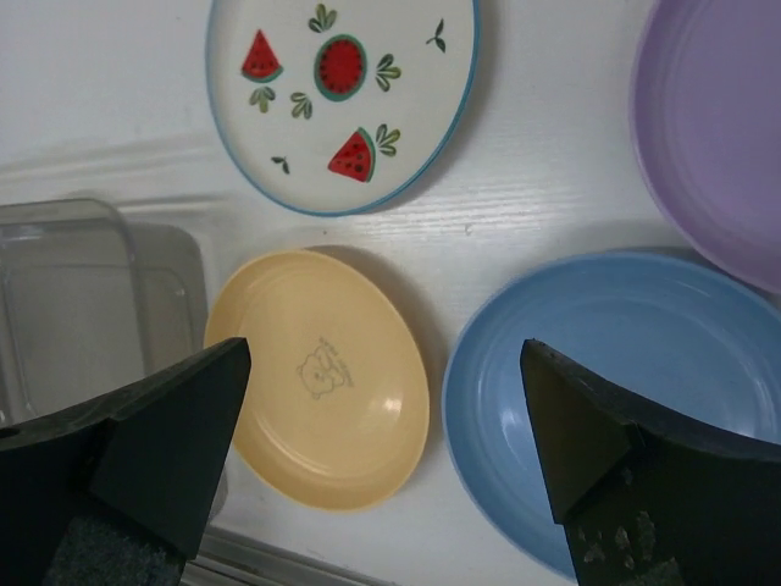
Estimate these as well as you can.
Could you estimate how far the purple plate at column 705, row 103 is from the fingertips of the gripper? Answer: about 8.5 inches
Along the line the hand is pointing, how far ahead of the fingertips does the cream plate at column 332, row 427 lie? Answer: about 3.1 inches
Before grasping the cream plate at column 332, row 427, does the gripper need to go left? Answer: yep
